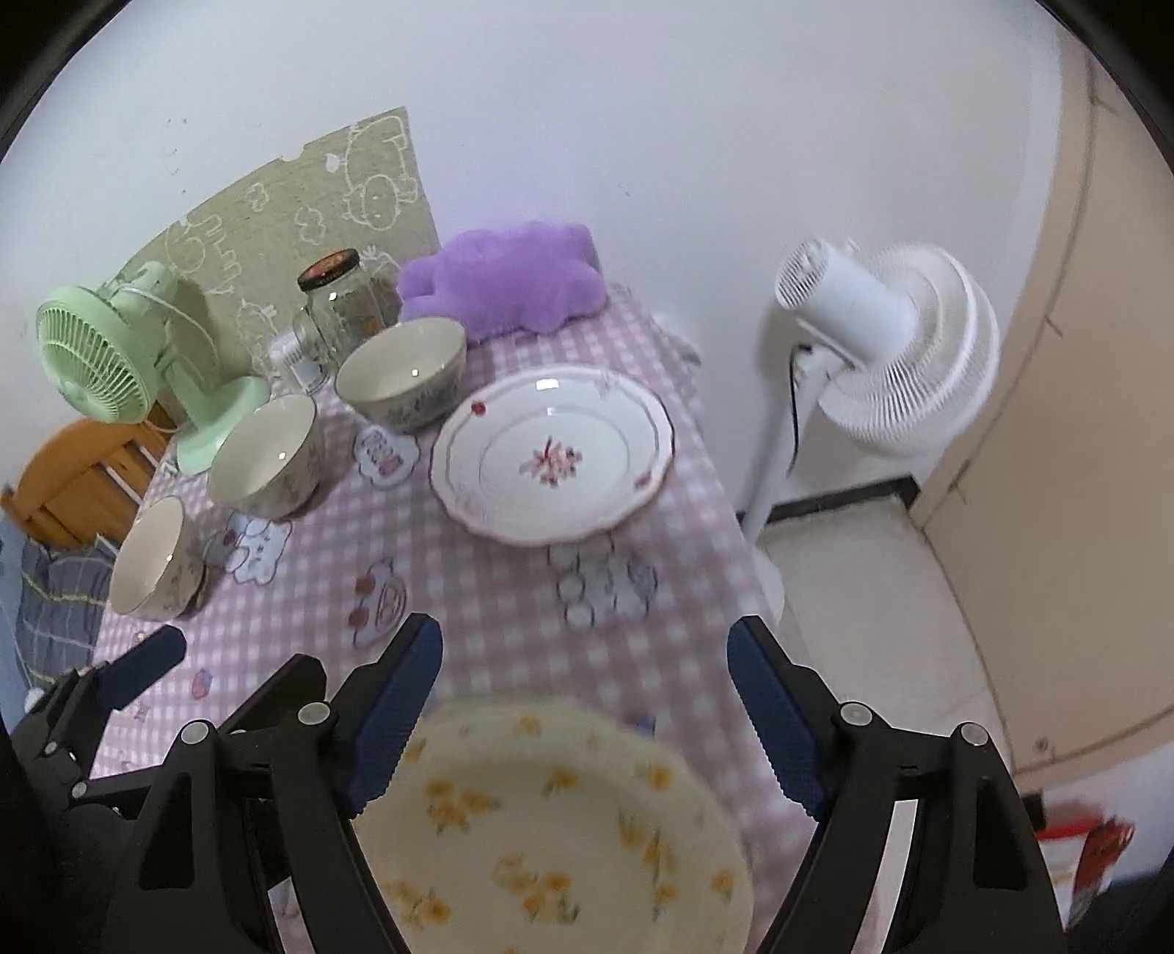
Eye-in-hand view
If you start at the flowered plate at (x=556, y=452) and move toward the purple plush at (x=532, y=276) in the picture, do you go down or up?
up
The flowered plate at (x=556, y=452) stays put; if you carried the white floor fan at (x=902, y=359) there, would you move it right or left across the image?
left
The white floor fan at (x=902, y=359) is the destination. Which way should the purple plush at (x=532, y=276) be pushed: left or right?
right
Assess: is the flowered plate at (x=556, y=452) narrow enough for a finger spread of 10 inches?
Yes.
